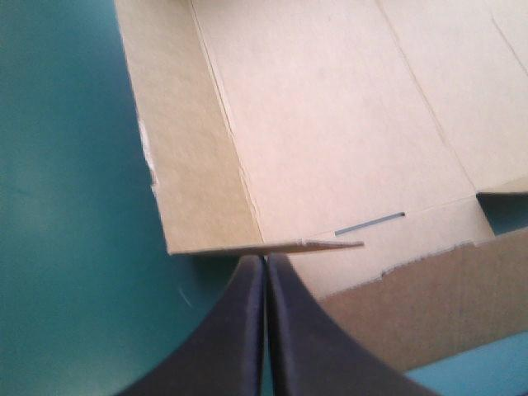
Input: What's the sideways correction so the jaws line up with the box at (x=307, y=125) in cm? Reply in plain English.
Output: With respect to the gripper tips, the lateral displacement of the box is 4.2cm right.
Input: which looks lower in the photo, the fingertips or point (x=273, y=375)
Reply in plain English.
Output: Point (x=273, y=375) is lower in the photo.
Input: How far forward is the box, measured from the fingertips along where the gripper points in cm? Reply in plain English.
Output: The gripper's remaining advance to be level with the box is 25.4cm.
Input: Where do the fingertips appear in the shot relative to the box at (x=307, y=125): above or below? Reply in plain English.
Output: The fingertips appear below the box at (x=307, y=125) in the shot.
